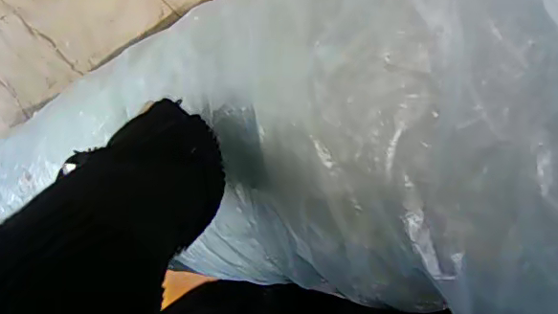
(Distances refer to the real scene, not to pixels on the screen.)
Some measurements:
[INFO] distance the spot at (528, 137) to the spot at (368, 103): 27 millimetres.
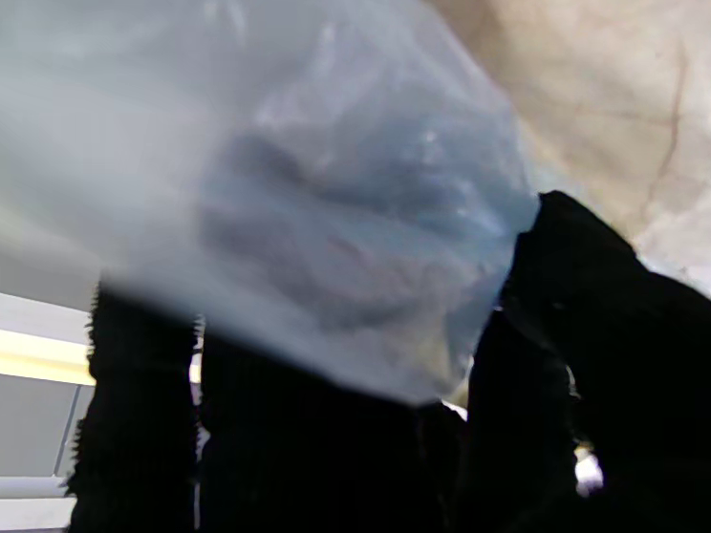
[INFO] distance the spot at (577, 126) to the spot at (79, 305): 517 millimetres.
